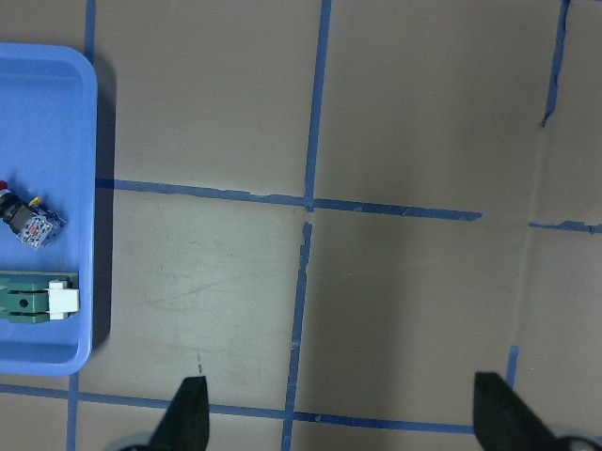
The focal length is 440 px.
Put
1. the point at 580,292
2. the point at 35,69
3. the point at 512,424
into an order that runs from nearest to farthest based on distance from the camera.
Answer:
the point at 512,424
the point at 35,69
the point at 580,292

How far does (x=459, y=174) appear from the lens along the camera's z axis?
461 mm

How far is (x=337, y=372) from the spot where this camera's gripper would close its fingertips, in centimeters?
33.9

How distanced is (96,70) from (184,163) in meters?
0.129

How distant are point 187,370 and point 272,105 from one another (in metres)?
0.302

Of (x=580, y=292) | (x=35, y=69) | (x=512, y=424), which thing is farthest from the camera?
(x=580, y=292)

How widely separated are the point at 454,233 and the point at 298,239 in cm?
16.7

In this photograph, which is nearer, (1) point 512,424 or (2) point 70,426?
(1) point 512,424

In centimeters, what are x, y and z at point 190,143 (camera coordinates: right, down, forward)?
(-11.8, -8.8, 45.7)

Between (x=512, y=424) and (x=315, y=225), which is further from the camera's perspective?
(x=315, y=225)

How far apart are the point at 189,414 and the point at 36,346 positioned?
43.9 cm

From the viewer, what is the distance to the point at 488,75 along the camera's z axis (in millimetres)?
451

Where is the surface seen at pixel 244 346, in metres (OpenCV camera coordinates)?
(-0.065, 0.131, 0.479)

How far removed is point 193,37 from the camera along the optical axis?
44.6 centimetres

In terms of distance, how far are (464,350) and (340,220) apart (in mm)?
199

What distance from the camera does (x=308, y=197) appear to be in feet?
1.519

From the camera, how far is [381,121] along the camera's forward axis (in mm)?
455

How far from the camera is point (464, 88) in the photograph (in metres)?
0.452

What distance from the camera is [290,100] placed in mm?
453

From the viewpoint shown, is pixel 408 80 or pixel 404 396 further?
pixel 404 396

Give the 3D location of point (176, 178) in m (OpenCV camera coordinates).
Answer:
(-0.134, -0.051, 0.461)

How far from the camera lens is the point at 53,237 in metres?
0.460

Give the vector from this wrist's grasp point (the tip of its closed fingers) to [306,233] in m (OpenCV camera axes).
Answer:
(-0.010, -0.051, 0.306)

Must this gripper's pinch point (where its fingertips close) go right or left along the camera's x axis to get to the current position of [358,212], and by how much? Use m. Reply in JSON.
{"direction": "right", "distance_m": 0.046}

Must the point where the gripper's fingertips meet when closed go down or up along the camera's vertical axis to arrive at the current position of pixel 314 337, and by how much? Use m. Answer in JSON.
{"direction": "down", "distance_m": 0.064}

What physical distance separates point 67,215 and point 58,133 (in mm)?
86

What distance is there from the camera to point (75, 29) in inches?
17.51
